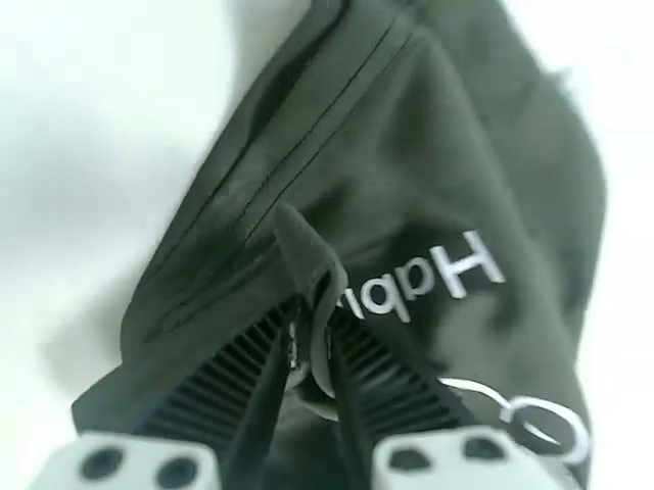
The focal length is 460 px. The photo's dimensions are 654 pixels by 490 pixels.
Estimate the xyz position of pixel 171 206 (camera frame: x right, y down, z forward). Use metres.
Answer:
(-0.056, -0.013, 0.157)

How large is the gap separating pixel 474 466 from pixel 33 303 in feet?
0.509

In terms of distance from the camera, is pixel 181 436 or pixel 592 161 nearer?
pixel 181 436

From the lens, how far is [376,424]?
8.8 cm

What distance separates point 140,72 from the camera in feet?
0.473

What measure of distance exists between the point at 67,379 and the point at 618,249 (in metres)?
0.220

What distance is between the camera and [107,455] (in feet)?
0.241

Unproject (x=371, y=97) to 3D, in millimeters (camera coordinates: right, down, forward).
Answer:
(12, -50, 155)

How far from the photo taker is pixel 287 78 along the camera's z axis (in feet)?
0.490

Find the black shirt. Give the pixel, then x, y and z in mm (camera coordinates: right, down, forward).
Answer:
(429, 153), at (33, -32, 162)

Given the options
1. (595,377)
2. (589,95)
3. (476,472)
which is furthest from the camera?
(595,377)

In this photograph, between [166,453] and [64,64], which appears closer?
[166,453]

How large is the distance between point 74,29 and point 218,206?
6.7 centimetres

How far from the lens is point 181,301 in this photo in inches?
6.28

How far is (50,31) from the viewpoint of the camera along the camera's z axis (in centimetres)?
13.8

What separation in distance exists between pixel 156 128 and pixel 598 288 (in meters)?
0.180

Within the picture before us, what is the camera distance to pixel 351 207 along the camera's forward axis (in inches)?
6.41

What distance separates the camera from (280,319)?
120mm
